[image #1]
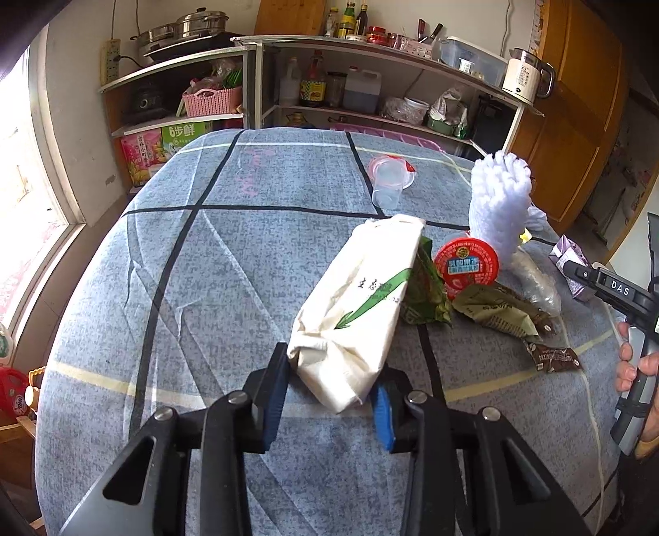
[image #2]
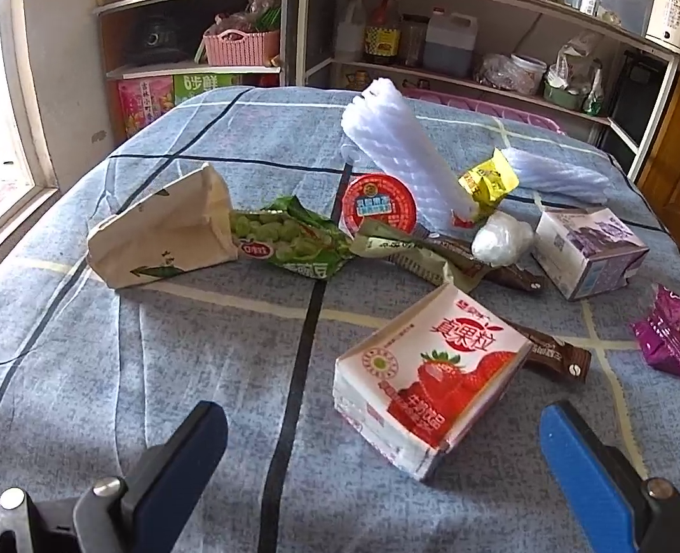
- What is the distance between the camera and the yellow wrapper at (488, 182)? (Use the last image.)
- 0.259 m
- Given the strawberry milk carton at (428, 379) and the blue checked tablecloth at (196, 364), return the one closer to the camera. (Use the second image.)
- the strawberry milk carton
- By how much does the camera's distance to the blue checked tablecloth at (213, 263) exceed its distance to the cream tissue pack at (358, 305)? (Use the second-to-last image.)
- 0.052 m
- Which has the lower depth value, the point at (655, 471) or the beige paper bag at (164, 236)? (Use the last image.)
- the point at (655, 471)
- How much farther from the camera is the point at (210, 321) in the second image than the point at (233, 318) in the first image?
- 0.063 m
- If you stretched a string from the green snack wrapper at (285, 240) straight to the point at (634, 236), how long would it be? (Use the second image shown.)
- 0.230 m
